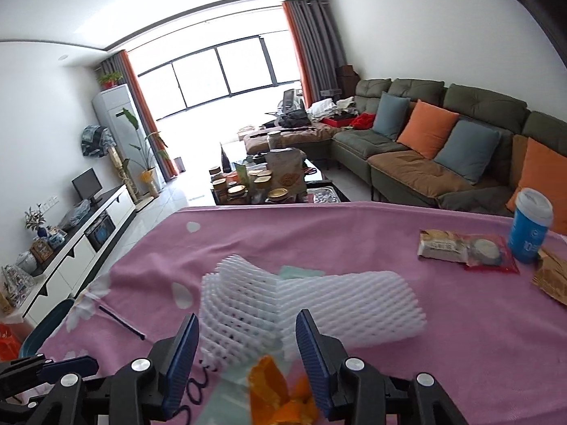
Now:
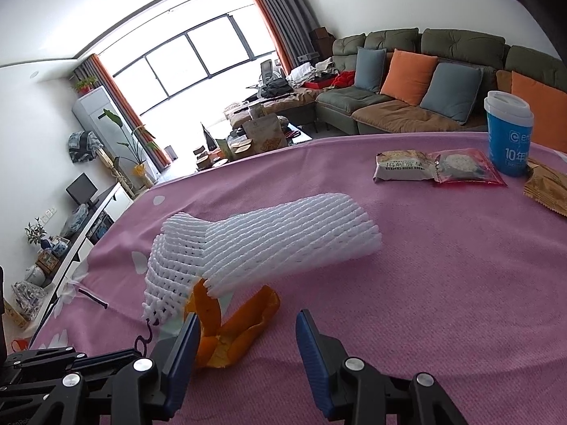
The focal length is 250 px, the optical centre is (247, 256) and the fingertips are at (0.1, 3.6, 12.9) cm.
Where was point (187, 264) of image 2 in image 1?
[252, 316]
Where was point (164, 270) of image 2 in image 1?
[223, 316]
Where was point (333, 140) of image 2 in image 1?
[380, 206]
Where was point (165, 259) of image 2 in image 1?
[223, 304]
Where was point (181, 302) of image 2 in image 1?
[250, 355]
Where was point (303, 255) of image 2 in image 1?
[371, 334]
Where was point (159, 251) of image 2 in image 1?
[214, 294]
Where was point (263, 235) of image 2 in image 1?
[338, 309]
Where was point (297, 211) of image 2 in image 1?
[364, 288]
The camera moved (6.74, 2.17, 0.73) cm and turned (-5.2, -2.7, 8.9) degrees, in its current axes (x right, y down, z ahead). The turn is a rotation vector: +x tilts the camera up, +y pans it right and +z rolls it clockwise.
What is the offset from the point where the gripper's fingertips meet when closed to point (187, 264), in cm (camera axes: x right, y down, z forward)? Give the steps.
Same point in image 1: (252, 316)
Lens distortion: small
Corrected for the turn = (252, 316) rotated by (5.2, 2.7, -8.9) degrees = (271, 290)
Shift in x = 271 - 187 = 84 px
Pixels from centre = 271 - 247 = 24 px
Depth = (focal length × move right - pixels from centre × move ahead) / shift = (250 × 6.74 - 24 × 0.73) / 84 = (1685 - 17.52) / 84 = 1667.48 / 84 = 19.9 cm
Right of the camera = (x - centre x) × depth / focal length = (187 - 247) × 19.9 / 250 = -4.8 cm
Down from the camera = (y - centre y) × depth / focal length = (264 - 256) × 19.9 / 250 = 0.6 cm
From the fingertips = (right, down, depth) - fingertips = (-4.8, 0.6, 19.9) - (0.1, 3.6, 12.9) = (-4.9, -3.0, 7.0) cm
If I closed now, would that point be between the fingertips? no
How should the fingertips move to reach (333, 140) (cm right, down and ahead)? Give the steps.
Same point in image 1: (380, 206)
Lens distortion: too large to triangulate
Estimated depth ≈ 26.4 cm
Right of the camera ≈ 10.5 cm
Down from the camera ≈ -14.0 cm
From the fingertips = (right, down, depth) - fingertips = (10.5, -14.0, 26.4) - (0.1, 3.6, 12.9) = (10.4, -17.6, 13.5) cm
If I closed now, would that point be between the fingertips? no
